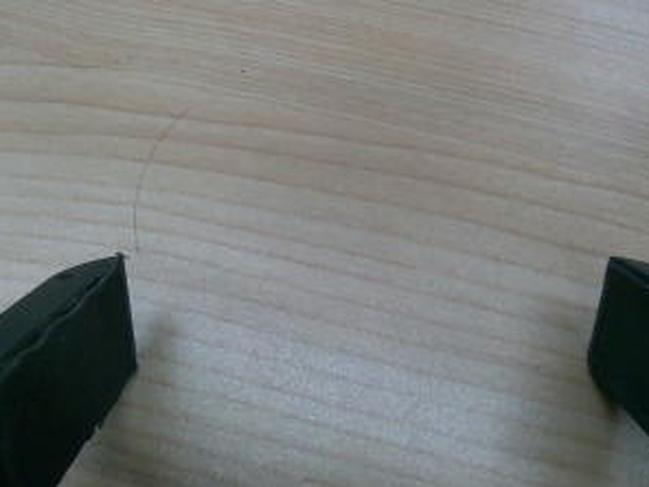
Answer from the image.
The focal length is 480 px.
- distance camera to the spot at (604, 332) (cm): 8.2
- distance camera to the spot at (441, 9) (cm): 14.3
- distance camera to the spot at (137, 431) (cm): 8.9
